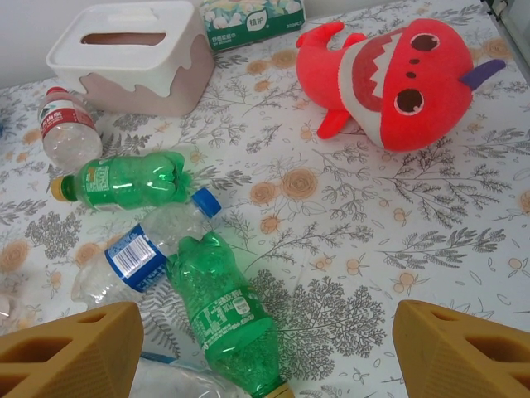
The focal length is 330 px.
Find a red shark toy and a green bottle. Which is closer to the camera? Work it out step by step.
Red shark toy: at (406, 82), depth: about 28.3 cm
Green bottle: at (236, 333), depth: about 24.2 cm
Depths: 24.2 < 28.3
Closer to the camera: green bottle
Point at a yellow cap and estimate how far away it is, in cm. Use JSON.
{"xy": [55, 190], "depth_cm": 37.3}
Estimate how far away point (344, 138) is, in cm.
37.1
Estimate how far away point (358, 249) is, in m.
0.310
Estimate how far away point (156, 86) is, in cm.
38.9
